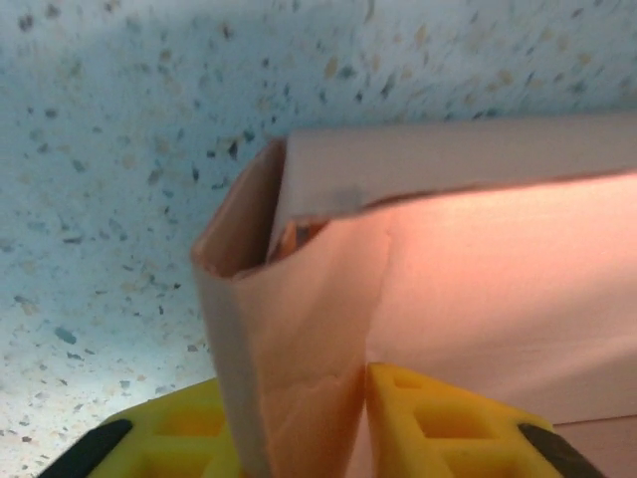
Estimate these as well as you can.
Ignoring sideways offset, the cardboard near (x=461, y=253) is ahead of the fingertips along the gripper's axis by 0.9 centimetres.
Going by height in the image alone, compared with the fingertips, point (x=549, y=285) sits higher.
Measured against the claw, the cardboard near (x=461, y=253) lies right.
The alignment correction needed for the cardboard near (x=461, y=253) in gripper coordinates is 3.1 centimetres to the right and 3.0 centimetres up.
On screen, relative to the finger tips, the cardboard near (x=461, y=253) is higher.
